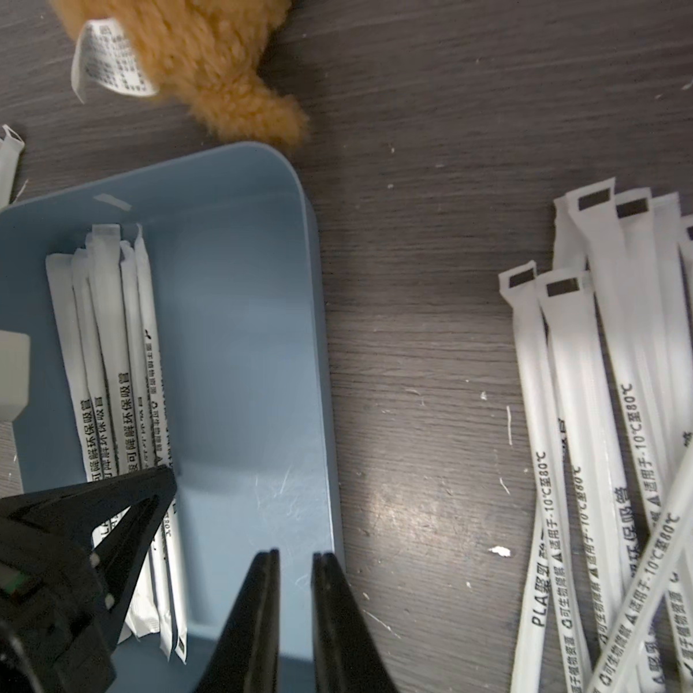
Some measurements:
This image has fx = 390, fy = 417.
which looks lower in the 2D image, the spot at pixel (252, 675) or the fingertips The spot at pixel (252, 675).
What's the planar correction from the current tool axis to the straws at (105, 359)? Left 12.1 cm / down 2.1 cm.
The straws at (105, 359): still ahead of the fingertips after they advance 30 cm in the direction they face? No.
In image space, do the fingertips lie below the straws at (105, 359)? Yes.
